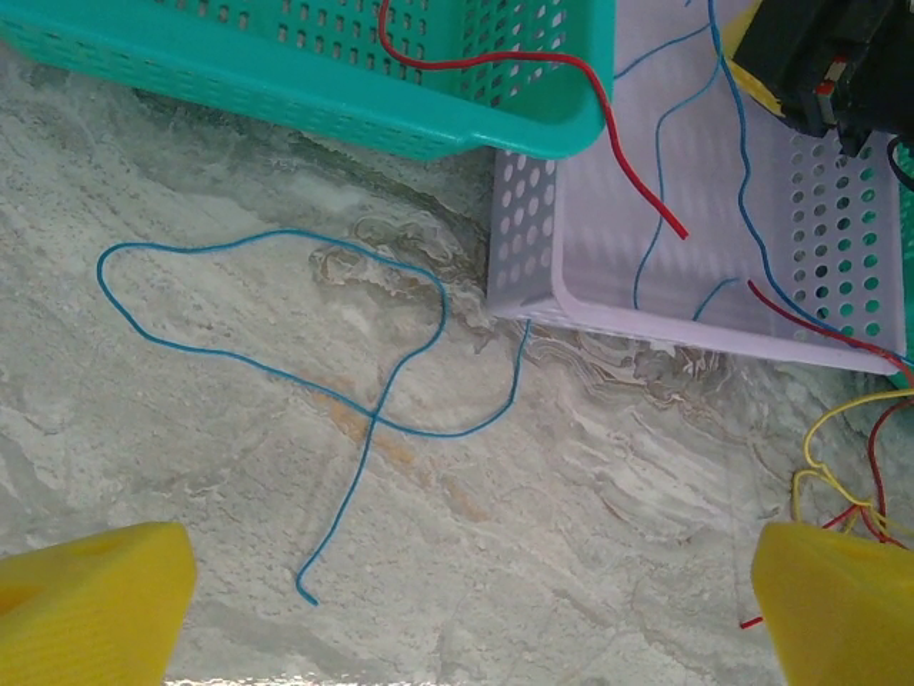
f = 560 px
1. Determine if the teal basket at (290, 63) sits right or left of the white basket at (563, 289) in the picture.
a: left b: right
a
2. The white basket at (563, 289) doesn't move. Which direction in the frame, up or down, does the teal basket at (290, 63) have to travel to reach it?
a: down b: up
a
